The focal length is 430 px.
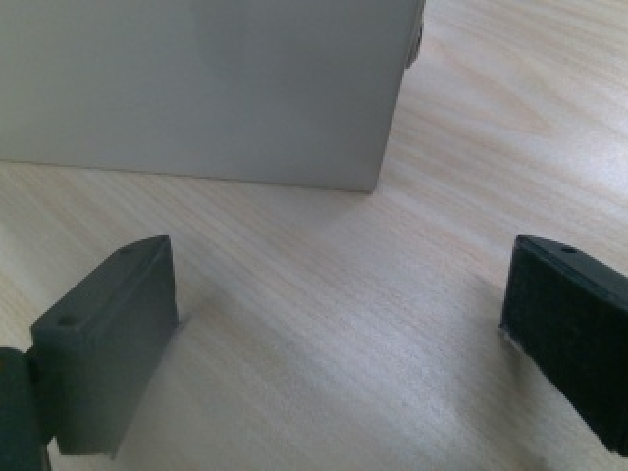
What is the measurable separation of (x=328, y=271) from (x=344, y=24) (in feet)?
0.20

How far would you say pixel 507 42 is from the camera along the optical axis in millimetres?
160

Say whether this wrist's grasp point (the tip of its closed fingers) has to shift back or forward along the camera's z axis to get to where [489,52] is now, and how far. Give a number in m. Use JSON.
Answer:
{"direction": "forward", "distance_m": 0.045}

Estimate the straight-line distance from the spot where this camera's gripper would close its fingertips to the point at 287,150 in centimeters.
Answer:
3.3

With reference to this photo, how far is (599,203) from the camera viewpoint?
0.13m

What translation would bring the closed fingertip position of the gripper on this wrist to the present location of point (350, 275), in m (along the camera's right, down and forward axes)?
(0.004, 0.004, 0.001)

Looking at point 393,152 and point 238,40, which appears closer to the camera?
point 238,40

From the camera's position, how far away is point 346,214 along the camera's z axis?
12.3 cm

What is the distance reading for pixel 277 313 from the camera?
109mm

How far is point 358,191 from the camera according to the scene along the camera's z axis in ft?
0.41

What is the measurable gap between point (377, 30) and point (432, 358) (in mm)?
76

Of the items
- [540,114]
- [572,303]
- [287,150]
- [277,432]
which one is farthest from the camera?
[540,114]

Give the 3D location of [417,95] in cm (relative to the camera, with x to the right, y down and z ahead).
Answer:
(3.5, -4.8, 14.6)

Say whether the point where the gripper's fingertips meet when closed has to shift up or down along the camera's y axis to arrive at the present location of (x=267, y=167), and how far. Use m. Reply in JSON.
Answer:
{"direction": "up", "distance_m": 0.026}

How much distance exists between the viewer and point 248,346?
0.10m

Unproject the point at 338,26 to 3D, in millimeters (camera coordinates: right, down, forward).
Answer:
(5, -45, 92)

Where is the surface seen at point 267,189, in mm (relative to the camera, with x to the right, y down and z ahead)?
(-14, -14, 127)

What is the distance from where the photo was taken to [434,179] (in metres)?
0.13

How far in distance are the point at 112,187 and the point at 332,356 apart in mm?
82

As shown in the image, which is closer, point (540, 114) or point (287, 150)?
point (287, 150)

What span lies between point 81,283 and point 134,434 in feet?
0.14

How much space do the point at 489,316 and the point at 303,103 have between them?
2.82 inches

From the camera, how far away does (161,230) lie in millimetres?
120

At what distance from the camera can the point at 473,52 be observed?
15.7 cm

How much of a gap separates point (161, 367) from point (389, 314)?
58 millimetres

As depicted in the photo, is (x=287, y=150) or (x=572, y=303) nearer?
(x=572, y=303)

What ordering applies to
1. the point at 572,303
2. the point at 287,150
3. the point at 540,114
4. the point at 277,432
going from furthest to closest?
the point at 540,114, the point at 287,150, the point at 277,432, the point at 572,303
